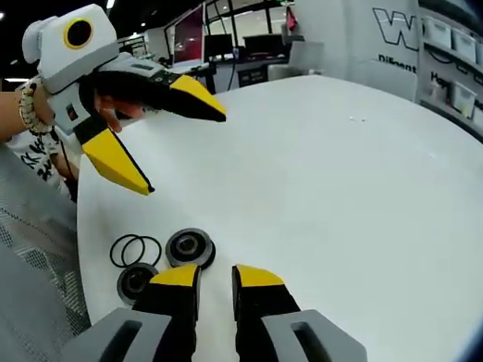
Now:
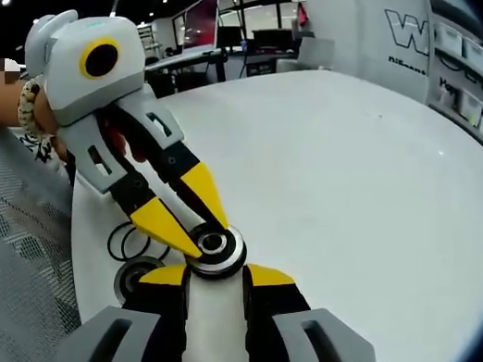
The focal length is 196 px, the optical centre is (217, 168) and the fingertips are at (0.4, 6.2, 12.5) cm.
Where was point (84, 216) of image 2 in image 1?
[89, 228]
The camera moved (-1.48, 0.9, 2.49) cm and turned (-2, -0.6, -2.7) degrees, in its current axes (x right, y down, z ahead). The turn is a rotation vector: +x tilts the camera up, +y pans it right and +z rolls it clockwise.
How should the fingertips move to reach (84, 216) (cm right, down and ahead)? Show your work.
Match in image 1: (89, 228)
Lens distortion: too large to triangulate
Depth ≈ 18.0 cm
Right of the camera ≈ -14.9 cm
Down from the camera ≈ 5.4 cm
From the fingertips = (right, down, depth) - fingertips = (-14.9, 5.4, 18.0) - (0.4, 6.2, 12.5) = (-15.3, -0.8, 5.5) cm
Would closing now pinch that exact spot? no
